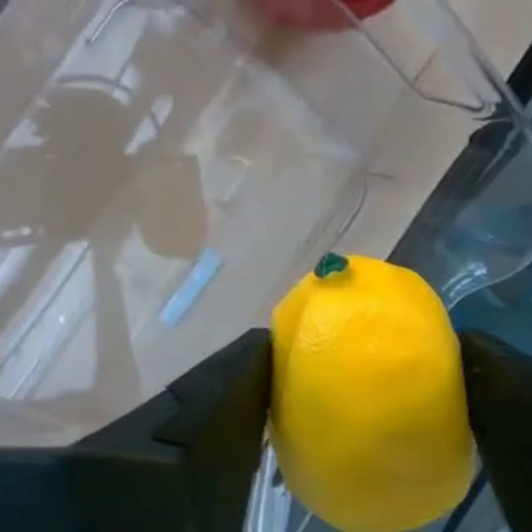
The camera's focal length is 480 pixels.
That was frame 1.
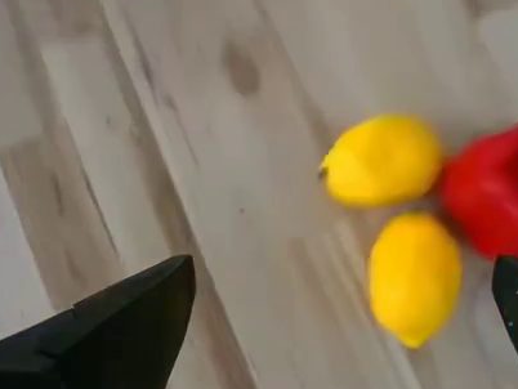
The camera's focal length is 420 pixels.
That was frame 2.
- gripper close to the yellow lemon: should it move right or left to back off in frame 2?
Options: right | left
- left
